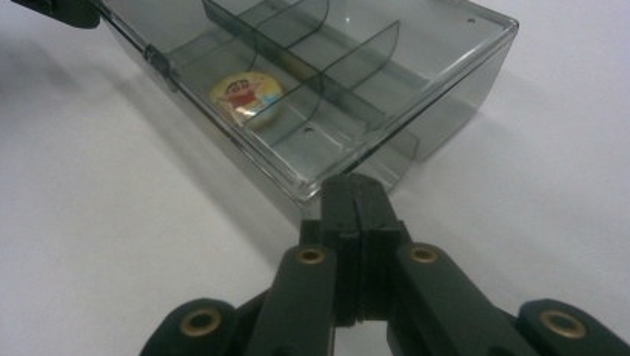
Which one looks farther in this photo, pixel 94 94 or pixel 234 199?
pixel 94 94

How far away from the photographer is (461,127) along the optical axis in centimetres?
17.5

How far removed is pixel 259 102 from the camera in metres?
0.186

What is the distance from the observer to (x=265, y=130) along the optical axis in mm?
182

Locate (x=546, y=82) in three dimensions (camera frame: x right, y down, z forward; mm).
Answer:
(131, -54, 187)

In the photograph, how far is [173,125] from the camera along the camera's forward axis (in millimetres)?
195

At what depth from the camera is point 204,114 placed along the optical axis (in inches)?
5.33

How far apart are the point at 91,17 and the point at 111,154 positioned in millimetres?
81

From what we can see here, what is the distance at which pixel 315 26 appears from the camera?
0.226 meters

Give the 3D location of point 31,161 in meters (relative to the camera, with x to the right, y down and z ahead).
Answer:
(-0.161, -0.010, 0.190)

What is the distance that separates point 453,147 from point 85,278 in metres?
0.183

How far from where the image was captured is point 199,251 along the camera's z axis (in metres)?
0.150

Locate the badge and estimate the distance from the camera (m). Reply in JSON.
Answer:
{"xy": [247, 97], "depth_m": 0.188}

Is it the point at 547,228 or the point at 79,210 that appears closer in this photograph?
the point at 547,228

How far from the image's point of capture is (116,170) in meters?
0.181

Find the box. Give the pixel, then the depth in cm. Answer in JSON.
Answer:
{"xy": [321, 147], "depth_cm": 17.4}

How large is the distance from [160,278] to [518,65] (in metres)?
0.224

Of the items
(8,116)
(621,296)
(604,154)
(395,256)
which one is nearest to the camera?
(395,256)

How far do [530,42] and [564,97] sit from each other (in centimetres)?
4.9
